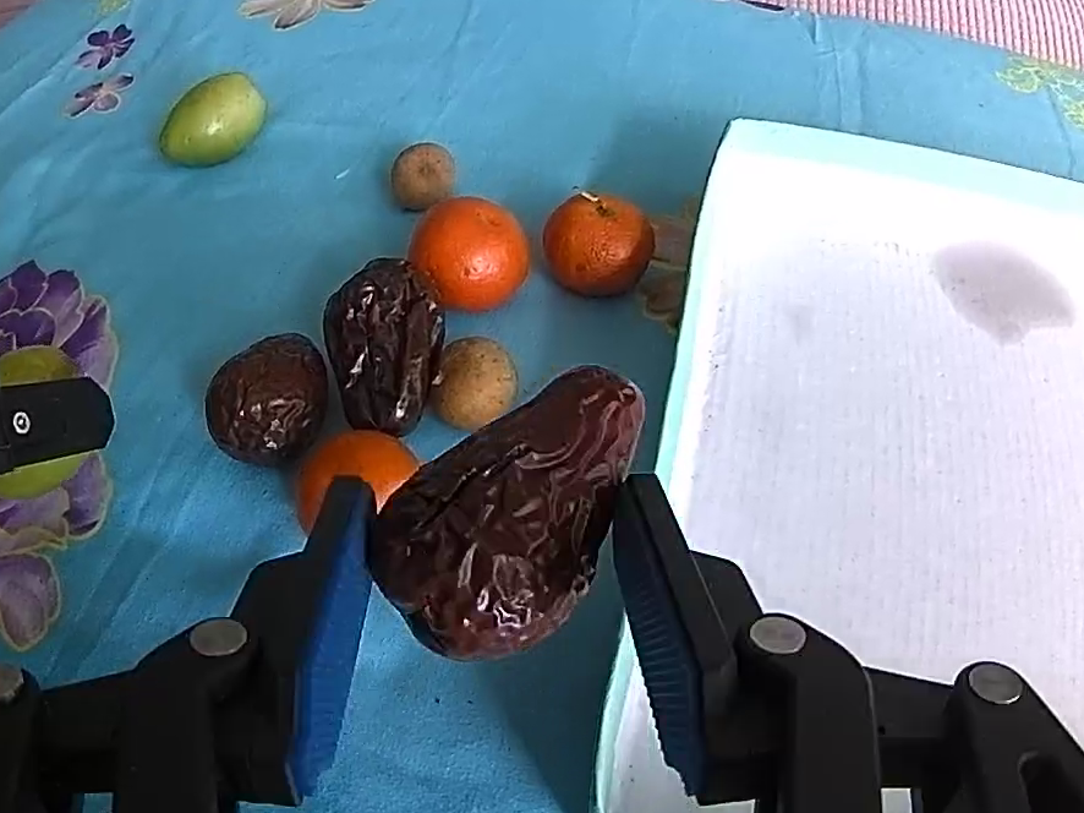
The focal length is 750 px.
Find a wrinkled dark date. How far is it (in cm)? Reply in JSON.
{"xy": [508, 516], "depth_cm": 11.1}
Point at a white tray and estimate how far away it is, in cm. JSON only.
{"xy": [980, 442], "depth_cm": 19.0}
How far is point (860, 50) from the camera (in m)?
0.338
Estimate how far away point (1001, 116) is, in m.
0.296
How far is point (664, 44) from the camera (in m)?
0.351
